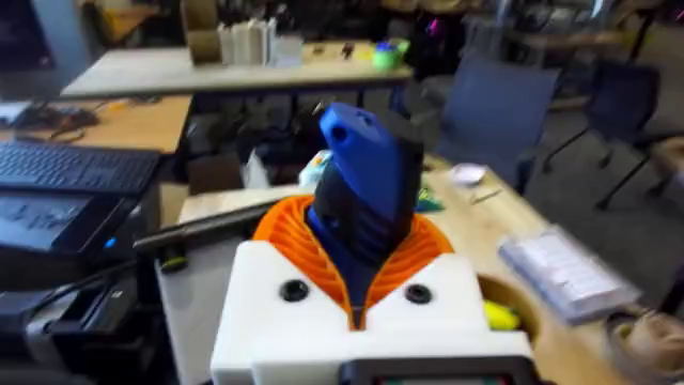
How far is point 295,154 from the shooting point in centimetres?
199.5

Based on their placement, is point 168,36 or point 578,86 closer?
point 168,36

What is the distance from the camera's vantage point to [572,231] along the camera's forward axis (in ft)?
7.571

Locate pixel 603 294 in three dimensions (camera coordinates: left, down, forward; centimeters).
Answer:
(-41.4, 17.4, 63.0)

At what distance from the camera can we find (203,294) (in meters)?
0.315

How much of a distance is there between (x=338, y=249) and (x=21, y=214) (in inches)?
36.71

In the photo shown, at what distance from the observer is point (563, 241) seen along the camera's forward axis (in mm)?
741

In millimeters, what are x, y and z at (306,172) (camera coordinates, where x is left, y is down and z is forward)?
(113, -40, 1098)

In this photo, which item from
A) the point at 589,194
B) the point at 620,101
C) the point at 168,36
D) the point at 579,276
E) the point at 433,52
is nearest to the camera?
the point at 579,276

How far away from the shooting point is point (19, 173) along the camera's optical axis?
0.891 m

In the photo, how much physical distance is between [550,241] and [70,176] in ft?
3.398

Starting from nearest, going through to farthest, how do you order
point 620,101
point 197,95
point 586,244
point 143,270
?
point 143,270 < point 197,95 < point 586,244 < point 620,101

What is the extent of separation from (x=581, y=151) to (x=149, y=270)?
361.9cm

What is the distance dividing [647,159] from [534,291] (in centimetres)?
259.2

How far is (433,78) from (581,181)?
1.908 metres

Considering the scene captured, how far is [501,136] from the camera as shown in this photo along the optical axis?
1.769m

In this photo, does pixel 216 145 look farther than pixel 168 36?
No

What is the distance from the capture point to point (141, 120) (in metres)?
1.407

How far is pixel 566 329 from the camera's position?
60.8 centimetres

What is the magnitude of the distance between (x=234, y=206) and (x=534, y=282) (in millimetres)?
603

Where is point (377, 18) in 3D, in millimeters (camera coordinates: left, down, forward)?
(-258, -1396, 3239)

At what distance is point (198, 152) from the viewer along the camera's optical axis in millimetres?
2529

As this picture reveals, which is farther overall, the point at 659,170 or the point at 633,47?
the point at 633,47
